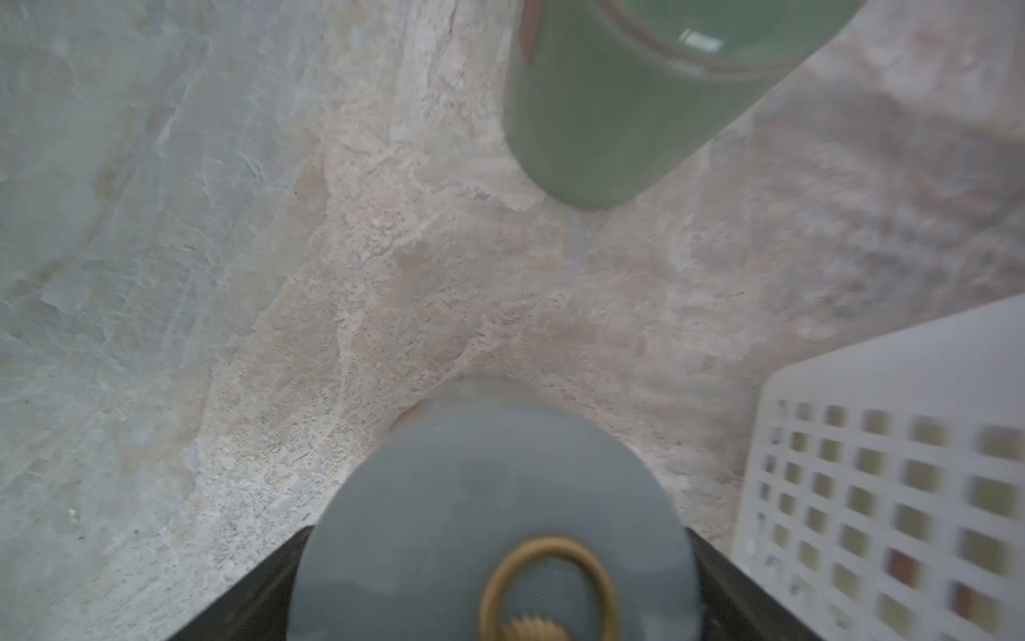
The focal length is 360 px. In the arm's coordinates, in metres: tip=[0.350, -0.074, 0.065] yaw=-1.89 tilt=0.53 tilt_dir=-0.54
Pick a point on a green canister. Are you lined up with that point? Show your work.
Green canister: at (631, 78)
Going straight down, the gripper lands at: (485, 468)
Error right in the picture ≈ 0.027 m
Error up in the picture ≈ 0.101 m
Picture right, in the arm's axes = (cos(yaw), sin(yaw)) = (cos(-1.89), sin(-1.89)) = (-0.314, -0.949)
Picture up, in the arm's axes = (-sin(yaw), cos(yaw)) = (0.949, -0.314)
Move = error right × picture right + error up × picture up = 0.027 × (-0.314, -0.949) + 0.101 × (0.949, -0.314) = (0.087, -0.057) m
New position = tip + move = (0.350, -0.074) + (0.087, -0.057) = (0.437, -0.131) m
Distance to move = √(0.087² + (-0.057)²) = 0.104 m
Lined up (within 0.02 m)? 0.104 ≥ 0.02, so no
